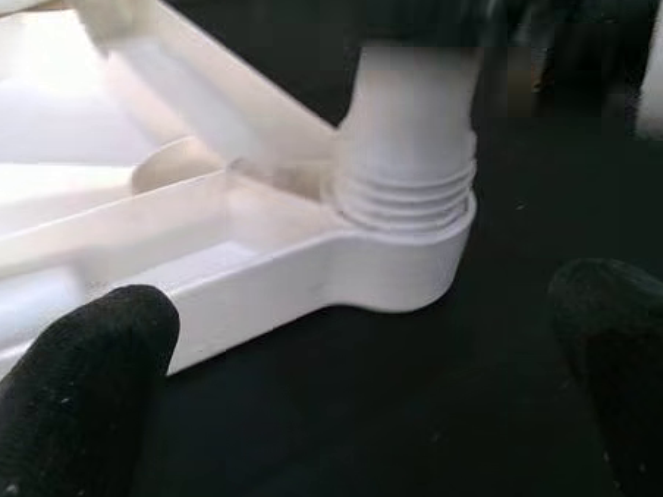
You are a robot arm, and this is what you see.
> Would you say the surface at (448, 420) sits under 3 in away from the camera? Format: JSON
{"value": false}
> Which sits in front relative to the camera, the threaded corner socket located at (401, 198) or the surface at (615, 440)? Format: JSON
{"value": "surface at (615, 440)"}
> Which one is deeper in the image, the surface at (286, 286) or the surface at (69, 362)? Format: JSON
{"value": "surface at (286, 286)"}
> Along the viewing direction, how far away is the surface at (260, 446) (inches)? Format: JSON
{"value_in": 7.3}
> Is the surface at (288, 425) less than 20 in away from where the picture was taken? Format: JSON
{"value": true}
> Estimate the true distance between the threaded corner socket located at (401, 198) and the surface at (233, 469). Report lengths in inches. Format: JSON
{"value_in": 4.0}
